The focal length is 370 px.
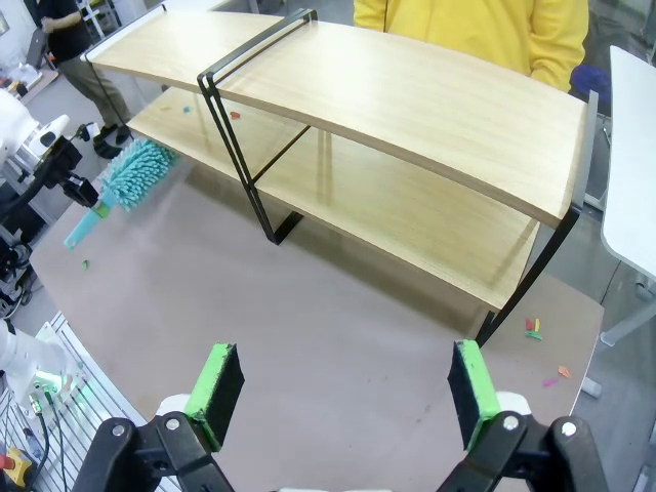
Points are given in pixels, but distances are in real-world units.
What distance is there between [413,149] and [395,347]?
0.333m

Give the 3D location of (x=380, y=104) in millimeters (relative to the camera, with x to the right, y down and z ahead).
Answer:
(53, -138, 314)

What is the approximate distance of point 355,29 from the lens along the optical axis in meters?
0.400

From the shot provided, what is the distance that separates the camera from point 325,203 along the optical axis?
1.579ft

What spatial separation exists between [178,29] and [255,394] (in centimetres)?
58.5

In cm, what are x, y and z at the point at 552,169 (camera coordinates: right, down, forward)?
(18.5, -7.0, 25.5)

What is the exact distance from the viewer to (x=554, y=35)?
0.467m

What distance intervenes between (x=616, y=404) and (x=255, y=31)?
5.159 feet

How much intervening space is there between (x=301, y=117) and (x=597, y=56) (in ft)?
5.690

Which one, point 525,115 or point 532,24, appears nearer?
point 525,115

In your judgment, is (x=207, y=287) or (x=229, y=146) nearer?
(x=229, y=146)

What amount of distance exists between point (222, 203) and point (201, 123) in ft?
0.521

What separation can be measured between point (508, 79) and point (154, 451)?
40.7 cm

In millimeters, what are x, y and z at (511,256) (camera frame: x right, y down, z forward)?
(224, -1, 404)

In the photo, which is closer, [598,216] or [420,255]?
[420,255]

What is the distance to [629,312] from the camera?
1.177 meters

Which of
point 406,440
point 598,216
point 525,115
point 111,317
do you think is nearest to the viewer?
point 525,115

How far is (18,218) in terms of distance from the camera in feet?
4.977

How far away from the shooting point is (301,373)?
1.714 feet

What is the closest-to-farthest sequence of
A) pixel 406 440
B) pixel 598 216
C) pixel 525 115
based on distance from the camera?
pixel 525 115, pixel 406 440, pixel 598 216

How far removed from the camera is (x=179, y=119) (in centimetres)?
63.7

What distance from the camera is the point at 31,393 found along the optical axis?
0.591m

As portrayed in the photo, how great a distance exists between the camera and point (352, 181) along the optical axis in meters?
0.494
